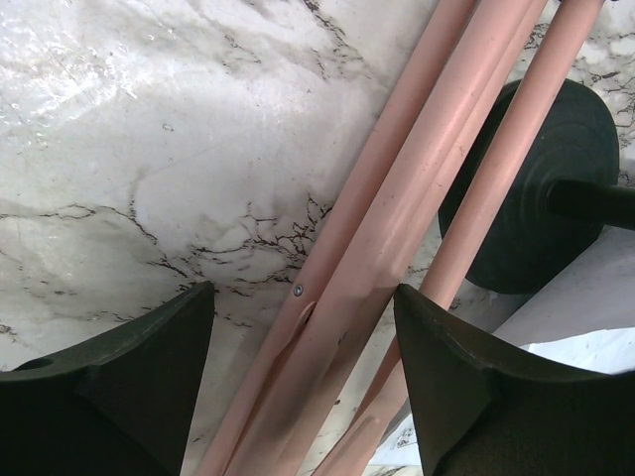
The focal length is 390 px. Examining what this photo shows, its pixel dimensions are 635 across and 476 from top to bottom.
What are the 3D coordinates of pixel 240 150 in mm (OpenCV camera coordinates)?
(-30, -34, 143)

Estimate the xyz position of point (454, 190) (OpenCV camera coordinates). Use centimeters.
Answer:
(6.0, -2.3, 17.4)

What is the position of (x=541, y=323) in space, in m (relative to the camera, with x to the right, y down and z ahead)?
(0.086, 0.031, 0.150)

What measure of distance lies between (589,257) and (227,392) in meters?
0.172

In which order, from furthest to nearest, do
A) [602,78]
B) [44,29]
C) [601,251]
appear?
1. [602,78]
2. [601,251]
3. [44,29]

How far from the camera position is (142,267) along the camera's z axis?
141mm

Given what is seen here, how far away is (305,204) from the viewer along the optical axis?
0.159 metres

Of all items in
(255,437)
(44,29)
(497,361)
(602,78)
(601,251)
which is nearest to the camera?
(497,361)

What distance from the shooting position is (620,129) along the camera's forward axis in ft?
0.725

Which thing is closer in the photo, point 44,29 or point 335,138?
point 44,29

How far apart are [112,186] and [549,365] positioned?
0.134 m

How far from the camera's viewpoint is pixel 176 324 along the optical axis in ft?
0.358

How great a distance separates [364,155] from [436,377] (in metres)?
0.087

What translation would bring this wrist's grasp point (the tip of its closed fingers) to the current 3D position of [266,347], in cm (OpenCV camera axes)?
(-1.4, 2.1, 0.0)

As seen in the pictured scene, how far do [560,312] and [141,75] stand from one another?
0.173 metres

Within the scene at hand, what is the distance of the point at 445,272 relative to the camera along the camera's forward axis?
0.139m

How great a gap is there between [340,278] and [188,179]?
0.213ft

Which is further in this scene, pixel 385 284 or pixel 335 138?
pixel 335 138

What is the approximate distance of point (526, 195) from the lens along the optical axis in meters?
0.180

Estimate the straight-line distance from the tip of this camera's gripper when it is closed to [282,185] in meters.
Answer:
0.042

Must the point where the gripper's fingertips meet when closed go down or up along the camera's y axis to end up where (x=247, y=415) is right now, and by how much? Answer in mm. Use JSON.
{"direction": "down", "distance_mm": 47}

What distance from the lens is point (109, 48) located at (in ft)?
0.394

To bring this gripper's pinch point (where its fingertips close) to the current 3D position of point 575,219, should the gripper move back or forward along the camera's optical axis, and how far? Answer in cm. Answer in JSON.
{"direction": "forward", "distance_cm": 2.8}

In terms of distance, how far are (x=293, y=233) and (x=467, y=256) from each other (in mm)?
68

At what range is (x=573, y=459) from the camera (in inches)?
1.94

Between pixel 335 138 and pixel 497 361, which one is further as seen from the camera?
pixel 335 138

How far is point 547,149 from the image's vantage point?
0.584ft
